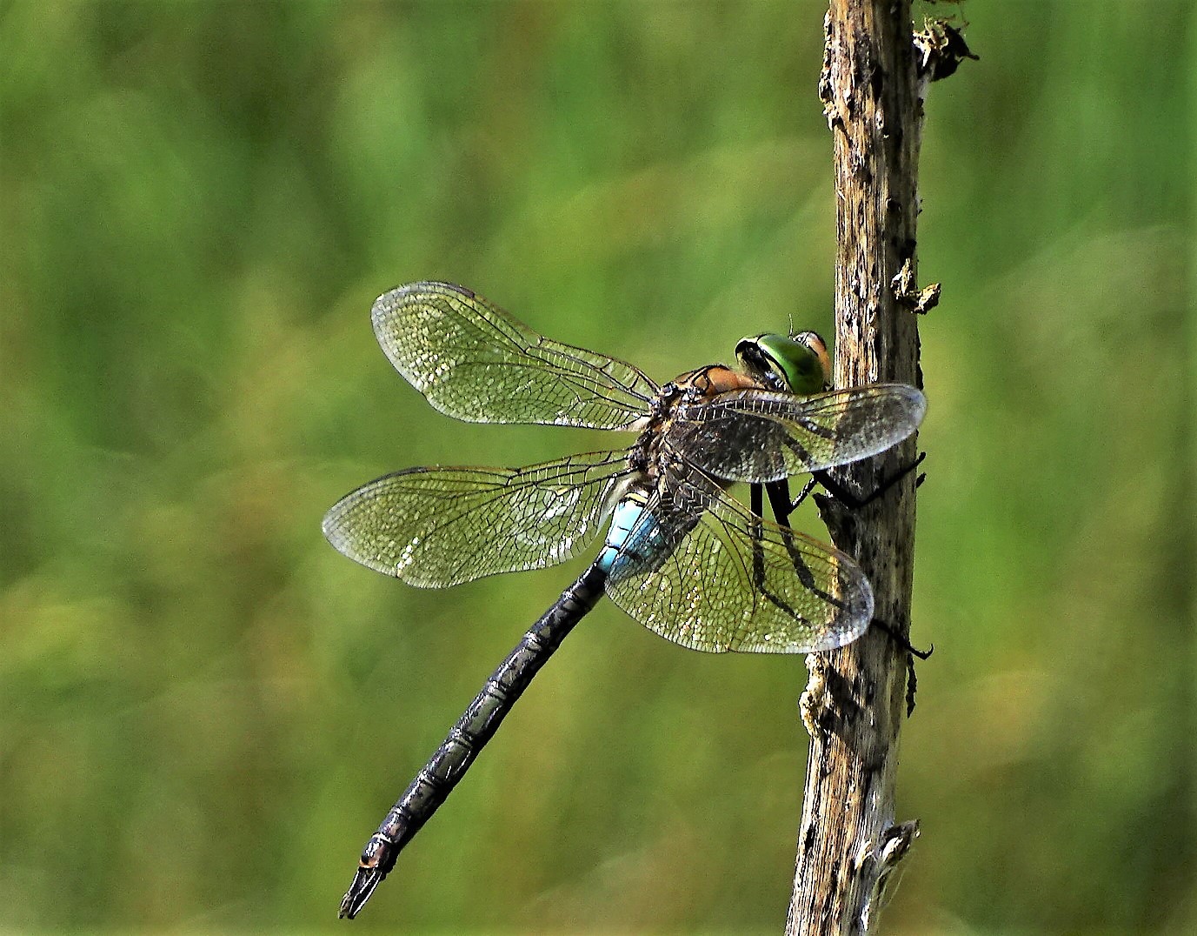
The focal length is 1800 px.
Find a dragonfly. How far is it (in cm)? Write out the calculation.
Position in the image: (625, 492)
Edge pixels: (348, 555), (917, 425)
Size in the image = √((917 - 348)² + (555 - 425)²) = 584 px
Actual size ≈ 5.6 cm
Depth = focal length · actual size / size in the image = 1800 · 5.6 / 584 = 17.3 cm
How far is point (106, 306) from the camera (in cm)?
23.3
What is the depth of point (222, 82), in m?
0.232
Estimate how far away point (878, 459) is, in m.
0.152
